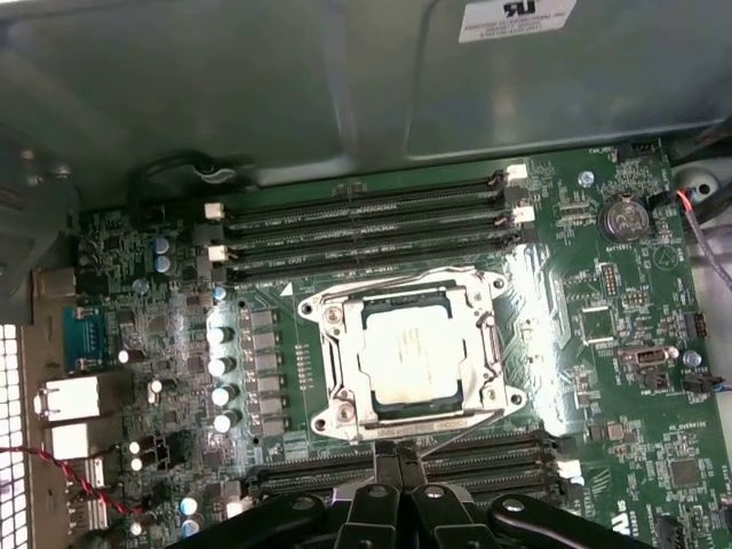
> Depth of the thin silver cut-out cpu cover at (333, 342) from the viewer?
0.215 meters.
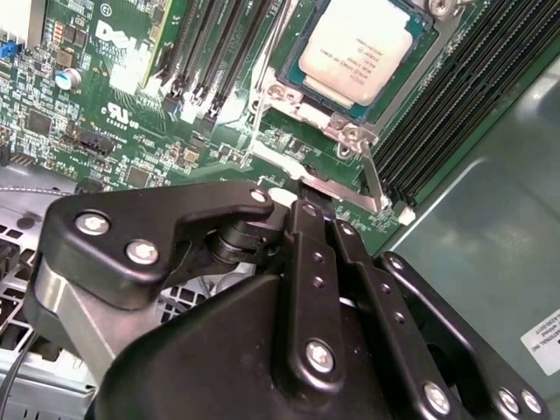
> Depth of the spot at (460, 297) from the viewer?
0.166 meters.
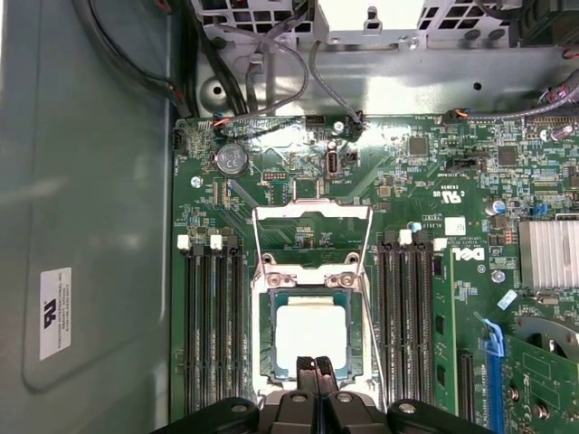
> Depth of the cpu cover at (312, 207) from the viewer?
0.178 meters.
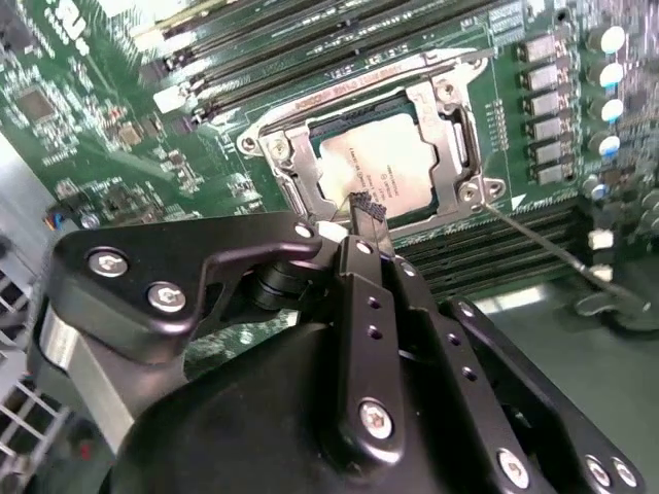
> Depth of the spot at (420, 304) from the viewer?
0.111 meters.
